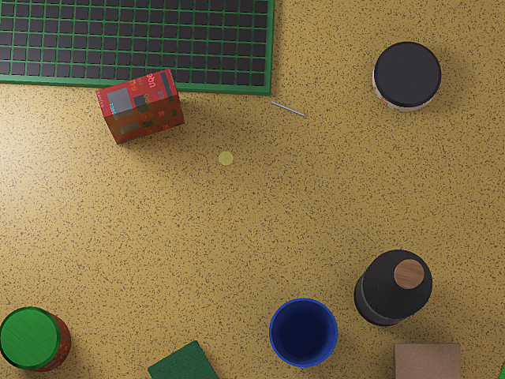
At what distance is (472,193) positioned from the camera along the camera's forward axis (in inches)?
72.92

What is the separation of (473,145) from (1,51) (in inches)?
24.05

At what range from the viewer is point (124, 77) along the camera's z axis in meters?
1.857

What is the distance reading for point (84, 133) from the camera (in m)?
1.863

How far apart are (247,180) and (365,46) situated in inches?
9.06

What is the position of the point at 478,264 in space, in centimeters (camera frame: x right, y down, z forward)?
(28.3, 9.4, 183.9)

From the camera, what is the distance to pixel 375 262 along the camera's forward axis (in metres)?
1.644

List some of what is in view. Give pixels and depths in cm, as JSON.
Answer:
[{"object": "cup", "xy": [303, 332], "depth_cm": 182.2}]

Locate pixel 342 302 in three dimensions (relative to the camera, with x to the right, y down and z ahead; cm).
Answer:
(11.3, 14.0, 183.1)

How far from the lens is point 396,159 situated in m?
1.859

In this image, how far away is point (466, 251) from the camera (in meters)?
1.841

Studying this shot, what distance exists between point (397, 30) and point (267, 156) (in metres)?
0.235

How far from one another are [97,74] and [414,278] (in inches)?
21.39

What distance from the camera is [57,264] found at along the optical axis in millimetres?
1838

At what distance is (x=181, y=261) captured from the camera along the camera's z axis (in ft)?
6.033
